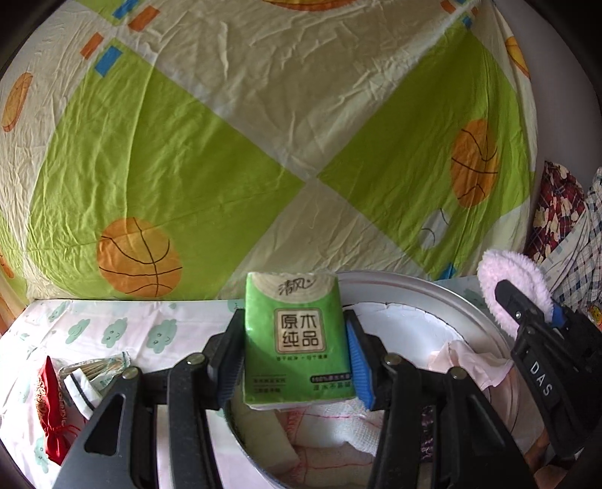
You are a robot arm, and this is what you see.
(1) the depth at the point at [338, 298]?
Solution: approx. 4.5 in
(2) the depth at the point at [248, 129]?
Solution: approx. 8.6 in
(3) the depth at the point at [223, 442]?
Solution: approx. 5.8 in
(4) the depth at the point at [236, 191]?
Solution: approx. 10.0 in
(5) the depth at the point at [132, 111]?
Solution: approx. 7.0 in
